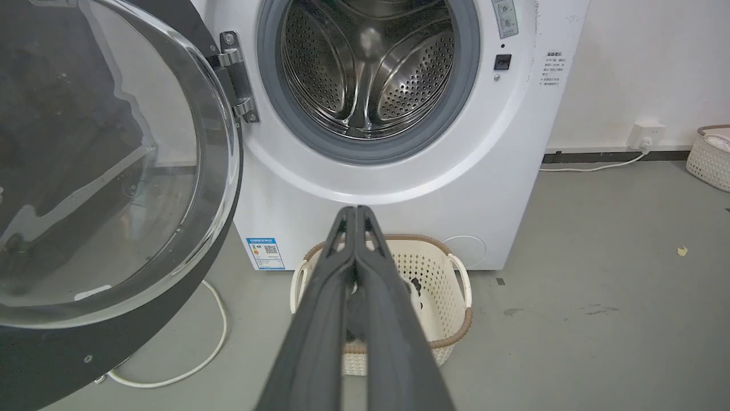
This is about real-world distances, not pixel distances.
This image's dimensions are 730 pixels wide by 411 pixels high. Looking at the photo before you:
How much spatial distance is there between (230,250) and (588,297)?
35.94 inches

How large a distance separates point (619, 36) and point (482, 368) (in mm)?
1033

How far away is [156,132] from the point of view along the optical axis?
0.299 m

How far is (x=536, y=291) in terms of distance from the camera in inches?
24.83

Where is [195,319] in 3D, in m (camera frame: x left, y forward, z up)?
(0.383, 0.626, -0.276)

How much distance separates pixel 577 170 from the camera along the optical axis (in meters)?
1.012

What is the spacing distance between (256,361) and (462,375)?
0.395 metres

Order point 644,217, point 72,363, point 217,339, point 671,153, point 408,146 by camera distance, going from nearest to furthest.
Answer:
point 72,363 < point 408,146 < point 217,339 < point 644,217 < point 671,153

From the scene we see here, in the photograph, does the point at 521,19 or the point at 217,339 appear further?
the point at 217,339

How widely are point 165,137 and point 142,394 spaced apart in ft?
1.715

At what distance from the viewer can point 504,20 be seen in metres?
0.378

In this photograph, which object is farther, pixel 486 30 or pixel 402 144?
pixel 402 144

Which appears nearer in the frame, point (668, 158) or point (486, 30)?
point (486, 30)

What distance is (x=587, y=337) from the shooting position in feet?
1.767

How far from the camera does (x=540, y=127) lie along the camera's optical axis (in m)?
0.444

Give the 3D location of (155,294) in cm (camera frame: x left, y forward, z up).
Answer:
(20.3, 26.6, -9.3)

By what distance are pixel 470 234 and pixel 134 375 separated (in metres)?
0.740

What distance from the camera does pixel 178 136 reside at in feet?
1.030

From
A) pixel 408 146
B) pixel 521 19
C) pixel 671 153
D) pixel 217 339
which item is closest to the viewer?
pixel 521 19

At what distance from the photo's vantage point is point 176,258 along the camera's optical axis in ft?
0.979

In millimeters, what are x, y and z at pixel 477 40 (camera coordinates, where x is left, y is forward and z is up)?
(-163, 394, 230)

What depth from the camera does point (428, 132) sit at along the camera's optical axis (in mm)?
479

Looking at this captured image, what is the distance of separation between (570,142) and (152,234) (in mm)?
1247
